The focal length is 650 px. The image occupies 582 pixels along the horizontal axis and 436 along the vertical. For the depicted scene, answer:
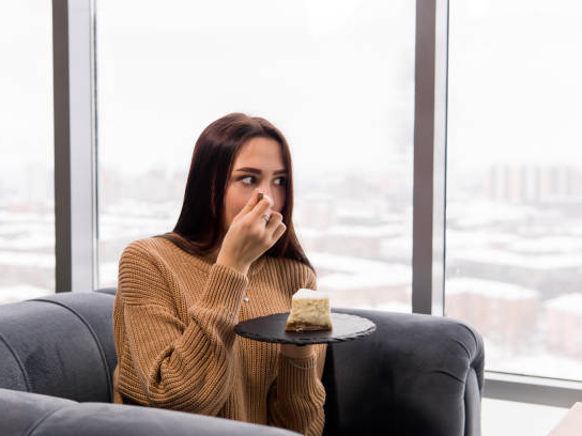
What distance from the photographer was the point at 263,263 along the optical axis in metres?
1.63

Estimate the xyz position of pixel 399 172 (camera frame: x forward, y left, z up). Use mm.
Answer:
(2104, -351, 147)

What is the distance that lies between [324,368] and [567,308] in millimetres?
774

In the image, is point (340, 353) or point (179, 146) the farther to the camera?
point (179, 146)

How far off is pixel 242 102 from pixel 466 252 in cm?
94

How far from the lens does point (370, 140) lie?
2.12 m

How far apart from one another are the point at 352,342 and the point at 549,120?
0.89 m

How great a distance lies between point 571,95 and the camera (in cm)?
192

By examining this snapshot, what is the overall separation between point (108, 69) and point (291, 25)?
767 millimetres

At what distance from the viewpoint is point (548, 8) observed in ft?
6.33

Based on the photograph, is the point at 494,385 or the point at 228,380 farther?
the point at 494,385

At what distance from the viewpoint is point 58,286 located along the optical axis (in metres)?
2.40

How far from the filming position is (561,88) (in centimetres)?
193

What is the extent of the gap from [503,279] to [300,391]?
866 millimetres

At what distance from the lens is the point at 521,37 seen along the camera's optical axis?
196 centimetres

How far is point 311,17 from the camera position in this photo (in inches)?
86.2

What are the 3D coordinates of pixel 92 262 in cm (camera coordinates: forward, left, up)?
(248, 76, -17)

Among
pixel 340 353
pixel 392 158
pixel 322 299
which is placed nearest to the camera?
pixel 322 299

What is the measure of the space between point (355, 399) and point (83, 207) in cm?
130

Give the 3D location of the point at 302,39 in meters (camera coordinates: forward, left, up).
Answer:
(2.20, -0.04, 0.61)

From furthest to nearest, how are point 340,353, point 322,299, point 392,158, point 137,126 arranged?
point 137,126
point 392,158
point 340,353
point 322,299

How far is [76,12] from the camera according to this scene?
7.72ft
